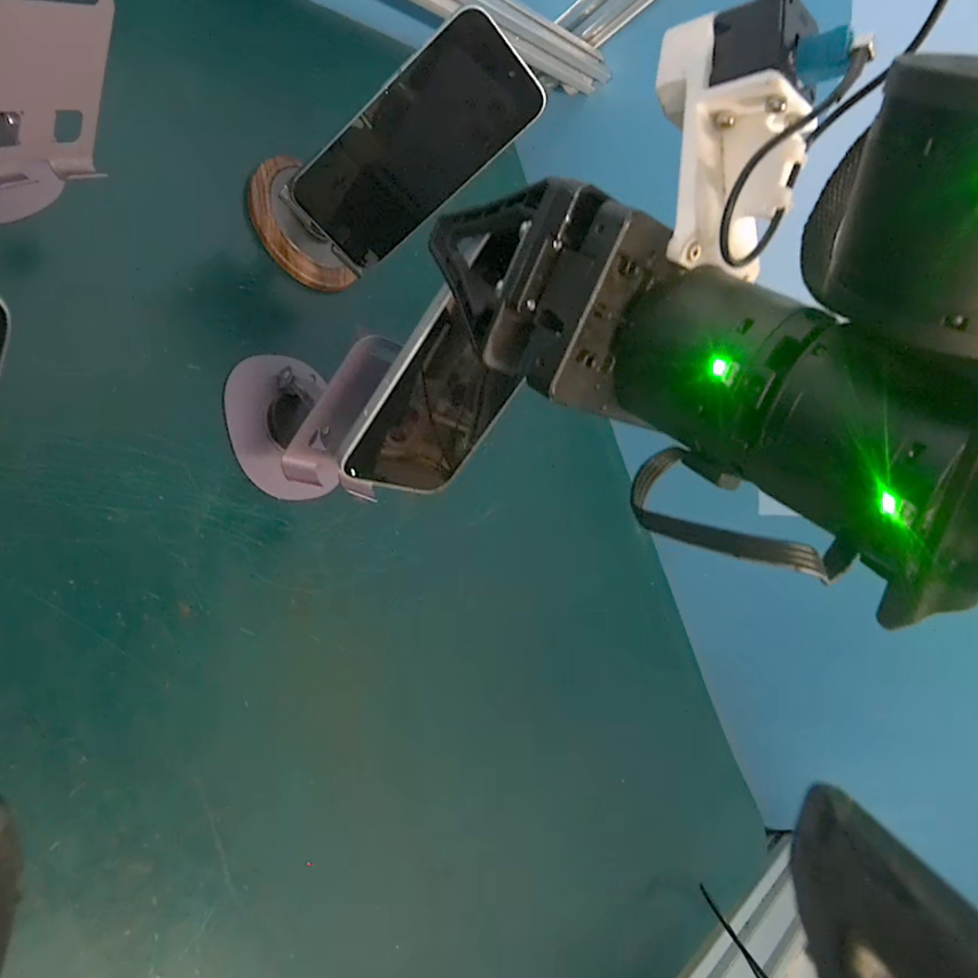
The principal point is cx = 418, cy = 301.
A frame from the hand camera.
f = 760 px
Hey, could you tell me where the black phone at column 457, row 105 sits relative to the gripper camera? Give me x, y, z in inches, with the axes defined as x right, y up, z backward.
(1.1, 5.5, -16.4)
